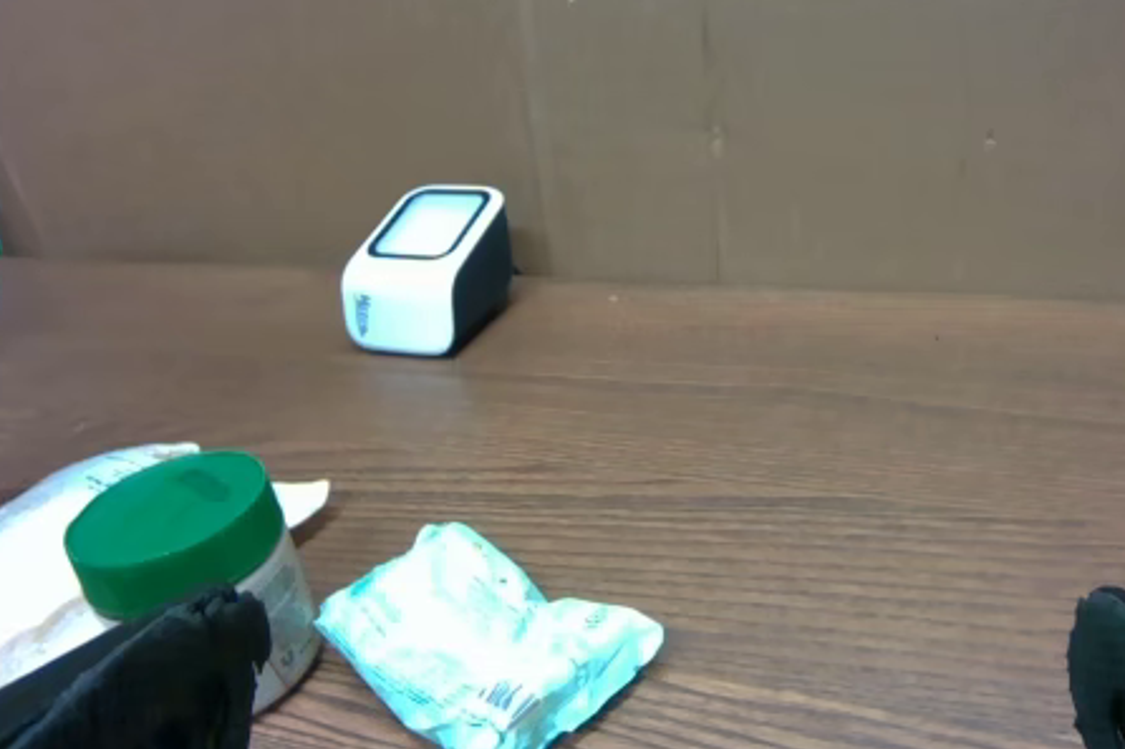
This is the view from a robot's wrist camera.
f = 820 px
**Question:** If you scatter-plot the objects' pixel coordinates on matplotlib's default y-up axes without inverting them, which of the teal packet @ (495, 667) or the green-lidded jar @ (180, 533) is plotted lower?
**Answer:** the green-lidded jar

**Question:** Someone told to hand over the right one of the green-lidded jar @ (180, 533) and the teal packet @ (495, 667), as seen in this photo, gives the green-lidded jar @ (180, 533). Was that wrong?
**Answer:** yes

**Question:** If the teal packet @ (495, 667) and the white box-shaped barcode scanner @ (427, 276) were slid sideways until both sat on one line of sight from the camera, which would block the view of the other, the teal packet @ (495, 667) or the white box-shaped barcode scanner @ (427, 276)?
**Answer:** the teal packet

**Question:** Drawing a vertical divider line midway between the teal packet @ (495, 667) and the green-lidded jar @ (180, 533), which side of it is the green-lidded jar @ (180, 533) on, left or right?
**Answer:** left

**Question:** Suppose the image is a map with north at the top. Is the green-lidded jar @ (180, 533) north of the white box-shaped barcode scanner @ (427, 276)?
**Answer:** no

